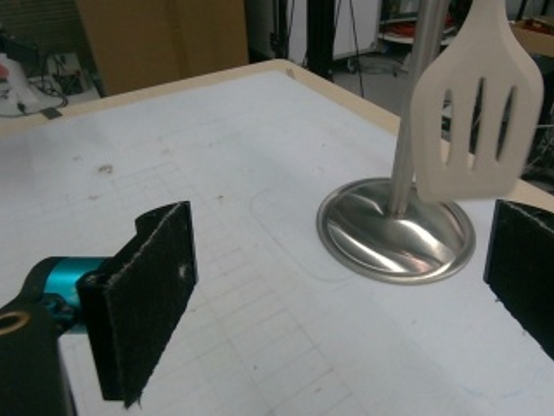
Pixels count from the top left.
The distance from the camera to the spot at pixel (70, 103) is 1992mm.
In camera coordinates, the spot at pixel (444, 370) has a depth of 241mm.
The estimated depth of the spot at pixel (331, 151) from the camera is 465mm.
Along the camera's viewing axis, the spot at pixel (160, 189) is 419mm out.
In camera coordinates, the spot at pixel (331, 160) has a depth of 448mm.
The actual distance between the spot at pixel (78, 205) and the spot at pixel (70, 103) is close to 1879mm.
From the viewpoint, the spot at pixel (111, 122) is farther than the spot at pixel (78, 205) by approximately 150mm.
